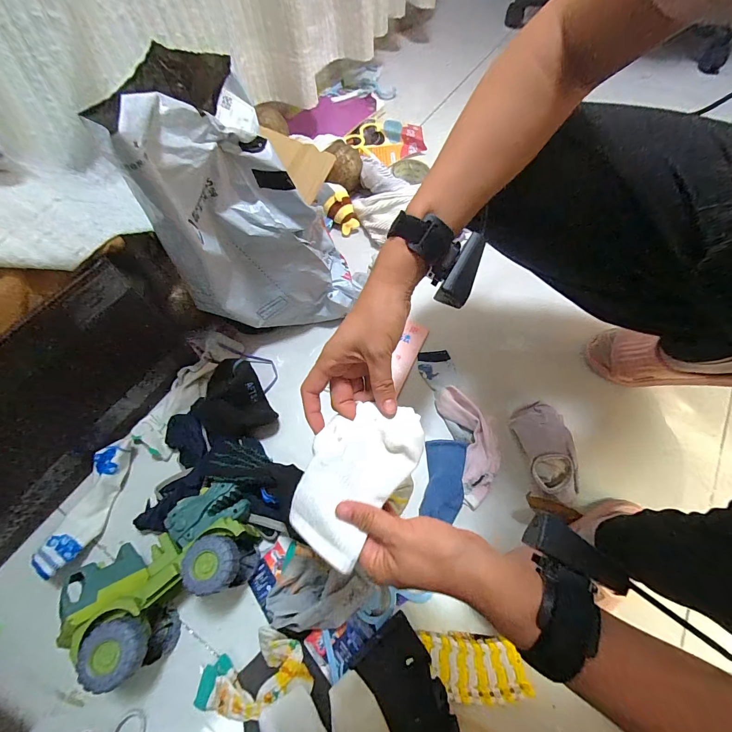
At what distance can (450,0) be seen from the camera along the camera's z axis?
4.360ft

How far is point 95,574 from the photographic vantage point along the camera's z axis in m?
0.407

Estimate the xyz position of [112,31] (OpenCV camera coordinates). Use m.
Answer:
(-0.351, -0.464, 0.487)

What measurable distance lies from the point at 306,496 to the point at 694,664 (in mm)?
289

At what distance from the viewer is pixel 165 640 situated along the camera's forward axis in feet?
1.418

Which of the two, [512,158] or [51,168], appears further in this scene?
[51,168]

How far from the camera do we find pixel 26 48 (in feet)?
1.356

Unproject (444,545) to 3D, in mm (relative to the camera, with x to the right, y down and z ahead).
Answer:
(59, 135, 263)

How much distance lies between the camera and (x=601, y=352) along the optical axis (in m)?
0.591

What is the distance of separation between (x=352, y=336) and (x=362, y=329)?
0.010m

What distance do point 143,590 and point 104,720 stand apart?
0.163 meters

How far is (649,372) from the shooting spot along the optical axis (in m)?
0.545

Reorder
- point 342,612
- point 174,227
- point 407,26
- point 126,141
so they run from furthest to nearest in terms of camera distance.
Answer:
point 407,26, point 342,612, point 174,227, point 126,141

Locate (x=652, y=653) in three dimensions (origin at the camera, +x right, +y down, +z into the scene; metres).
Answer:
(0.187, 0.188, 0.230)

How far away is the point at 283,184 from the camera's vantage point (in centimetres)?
45.4

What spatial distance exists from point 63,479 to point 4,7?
0.571m

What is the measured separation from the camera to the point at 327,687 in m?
0.412

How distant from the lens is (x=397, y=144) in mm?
872

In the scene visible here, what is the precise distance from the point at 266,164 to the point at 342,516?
414 millimetres

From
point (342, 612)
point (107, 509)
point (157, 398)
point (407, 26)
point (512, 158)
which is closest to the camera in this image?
point (512, 158)

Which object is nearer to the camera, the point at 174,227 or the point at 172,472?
the point at 174,227

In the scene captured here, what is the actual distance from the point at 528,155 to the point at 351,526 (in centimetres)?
36.4

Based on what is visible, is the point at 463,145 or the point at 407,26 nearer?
the point at 463,145
